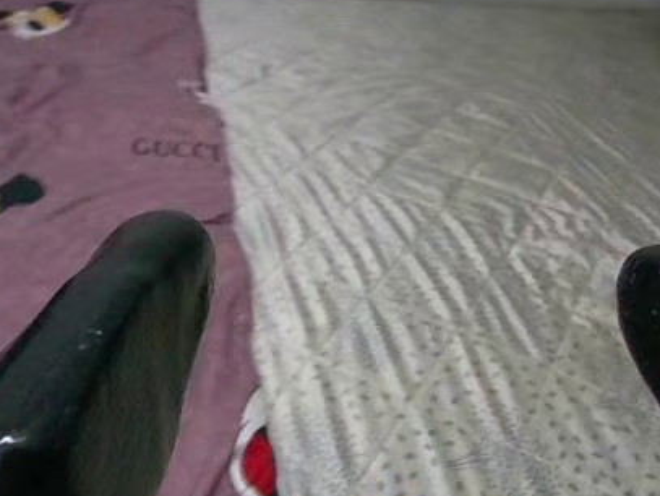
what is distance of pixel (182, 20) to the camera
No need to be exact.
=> 1016 mm
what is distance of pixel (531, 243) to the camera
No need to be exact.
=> 705 mm
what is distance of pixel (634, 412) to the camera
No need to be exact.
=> 531 mm
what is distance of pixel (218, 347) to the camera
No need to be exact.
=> 512 mm
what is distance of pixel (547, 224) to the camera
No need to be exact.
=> 737 mm
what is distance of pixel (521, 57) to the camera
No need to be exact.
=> 1164 mm
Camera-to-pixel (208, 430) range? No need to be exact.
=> 454 mm
